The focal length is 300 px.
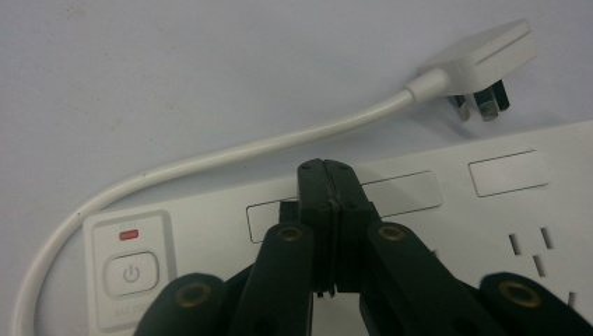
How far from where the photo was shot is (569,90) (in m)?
0.15

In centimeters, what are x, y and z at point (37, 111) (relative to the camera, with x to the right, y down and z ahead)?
(-12.8, -2.8, 15.0)

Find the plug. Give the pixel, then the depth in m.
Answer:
[483, 59], 0.114 m

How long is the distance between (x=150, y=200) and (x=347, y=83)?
0.11m

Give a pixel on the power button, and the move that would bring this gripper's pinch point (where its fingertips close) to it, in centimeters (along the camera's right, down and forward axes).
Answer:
(132, 273), offset (-6.8, 3.0, -0.4)

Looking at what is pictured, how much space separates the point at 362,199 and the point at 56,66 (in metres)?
0.17

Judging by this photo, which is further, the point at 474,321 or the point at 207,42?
the point at 207,42

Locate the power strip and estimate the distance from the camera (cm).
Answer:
(490, 210), 11.3 cm

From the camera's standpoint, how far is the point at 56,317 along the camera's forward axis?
12.9 cm

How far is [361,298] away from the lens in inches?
3.01

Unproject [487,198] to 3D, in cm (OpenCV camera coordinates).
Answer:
(7.2, 1.1, 11.4)

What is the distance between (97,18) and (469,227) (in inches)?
8.02

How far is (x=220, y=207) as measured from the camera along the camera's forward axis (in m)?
0.11

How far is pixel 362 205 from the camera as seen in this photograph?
7.6cm

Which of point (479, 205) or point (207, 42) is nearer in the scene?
point (479, 205)

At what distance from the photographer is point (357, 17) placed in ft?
0.52

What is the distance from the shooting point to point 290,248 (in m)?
0.07

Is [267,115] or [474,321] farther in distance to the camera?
[267,115]

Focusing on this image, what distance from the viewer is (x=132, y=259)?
109mm

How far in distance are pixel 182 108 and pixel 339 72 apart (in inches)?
3.16
